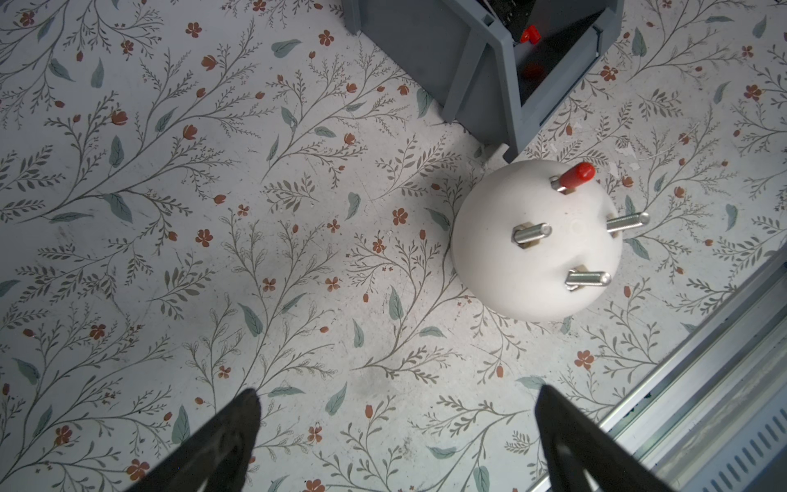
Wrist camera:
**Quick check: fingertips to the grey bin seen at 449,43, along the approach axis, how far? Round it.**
Roughly 20 centimetres ahead of the tips.

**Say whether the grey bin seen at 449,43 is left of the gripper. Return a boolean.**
False

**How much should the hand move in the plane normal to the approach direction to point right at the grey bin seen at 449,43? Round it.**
Shift 4 centimetres to the right and 12 centimetres up.

